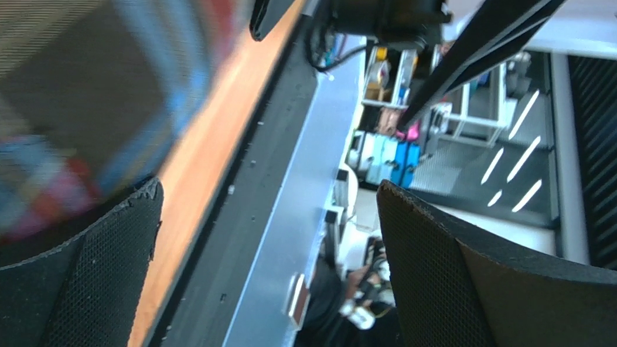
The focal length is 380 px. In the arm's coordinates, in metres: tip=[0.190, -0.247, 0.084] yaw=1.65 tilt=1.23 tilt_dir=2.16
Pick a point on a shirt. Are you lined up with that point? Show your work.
Shirt: at (22, 57)
Where the gripper would land if lowered straight down: (111, 153)
Gap right in the picture ≈ -0.034 m
Gap up in the picture ≈ 0.051 m
Picture right, in the arm's axes = (cos(yaw), sin(yaw)) = (cos(1.65), sin(1.65)) = (-0.079, 0.997)
Picture up, in the arm's axes = (-sin(yaw), cos(yaw)) = (-0.997, -0.079)
Move = gap right · picture right + gap up · picture up = -0.034 · (-0.079, 0.997) + 0.051 · (-0.997, -0.079) = (-0.048, -0.038) m
Goal = tip + move = (0.190, -0.247) + (-0.048, -0.038) = (0.142, -0.285) m
Length of the move = √((-0.048)² + (-0.038)²) = 0.061 m
Lined up (within 0.02 m)? 0.061 ≥ 0.02, so no
